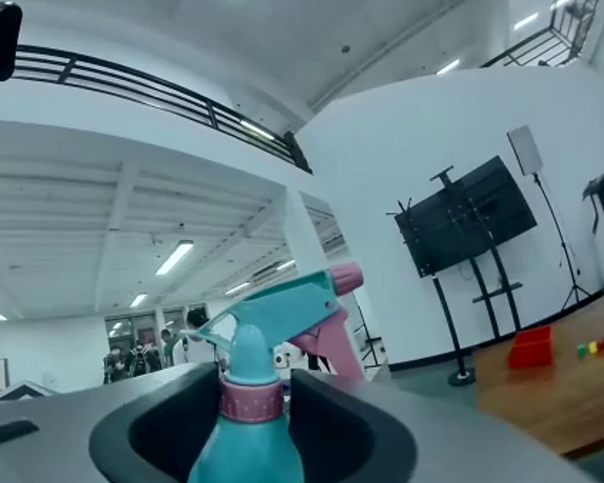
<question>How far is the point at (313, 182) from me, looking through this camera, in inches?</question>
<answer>107.1 inches.</answer>
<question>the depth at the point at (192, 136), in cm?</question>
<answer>141.6 centimetres.</answer>
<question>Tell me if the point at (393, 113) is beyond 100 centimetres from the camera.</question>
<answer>Yes.</answer>
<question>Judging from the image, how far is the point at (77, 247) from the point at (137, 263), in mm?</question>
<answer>1000 millimetres.</answer>
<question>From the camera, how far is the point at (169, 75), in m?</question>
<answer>2.135 metres.</answer>
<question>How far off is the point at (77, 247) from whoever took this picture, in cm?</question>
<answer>172.5 centimetres.</answer>
